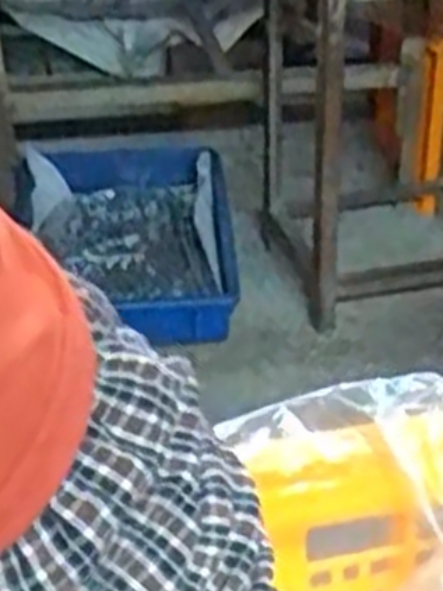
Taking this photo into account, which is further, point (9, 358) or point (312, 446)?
point (312, 446)

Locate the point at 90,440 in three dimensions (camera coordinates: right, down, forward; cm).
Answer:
(-3.5, 3.9, 30.1)

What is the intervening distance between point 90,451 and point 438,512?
18.7cm

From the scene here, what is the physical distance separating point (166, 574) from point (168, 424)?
1.82 inches

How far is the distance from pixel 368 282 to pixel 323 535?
104.6 cm

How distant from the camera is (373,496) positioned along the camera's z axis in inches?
17.37

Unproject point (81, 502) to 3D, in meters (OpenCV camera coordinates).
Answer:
(-0.037, 0.055, 0.292)

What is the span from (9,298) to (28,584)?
7.4 centimetres

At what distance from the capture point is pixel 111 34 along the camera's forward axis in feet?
7.025

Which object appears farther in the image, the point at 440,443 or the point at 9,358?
the point at 440,443

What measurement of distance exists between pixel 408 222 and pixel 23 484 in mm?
1451

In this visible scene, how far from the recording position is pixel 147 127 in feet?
6.195

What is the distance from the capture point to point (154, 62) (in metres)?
2.088

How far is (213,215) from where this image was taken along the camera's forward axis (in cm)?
171.8

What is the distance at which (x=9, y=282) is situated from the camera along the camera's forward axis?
278 mm

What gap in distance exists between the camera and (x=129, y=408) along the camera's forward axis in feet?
1.015

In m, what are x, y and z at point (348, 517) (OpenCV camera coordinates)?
(0.052, 0.091, 0.448)

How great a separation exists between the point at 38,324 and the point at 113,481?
47 millimetres

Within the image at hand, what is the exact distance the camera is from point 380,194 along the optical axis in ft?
5.674

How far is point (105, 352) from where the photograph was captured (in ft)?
1.028
